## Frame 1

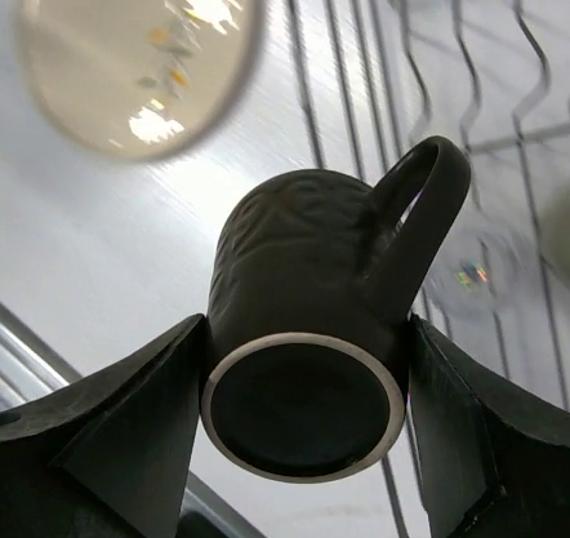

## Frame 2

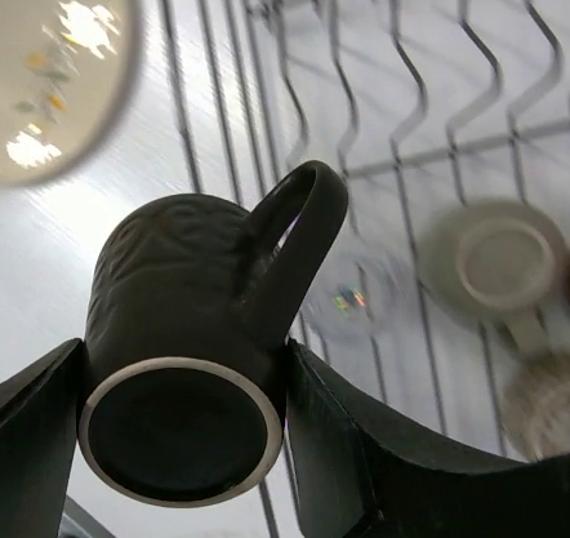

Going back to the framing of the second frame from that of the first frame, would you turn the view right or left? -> right
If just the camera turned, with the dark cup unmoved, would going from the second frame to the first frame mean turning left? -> yes
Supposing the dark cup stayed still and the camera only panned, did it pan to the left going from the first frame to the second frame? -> no
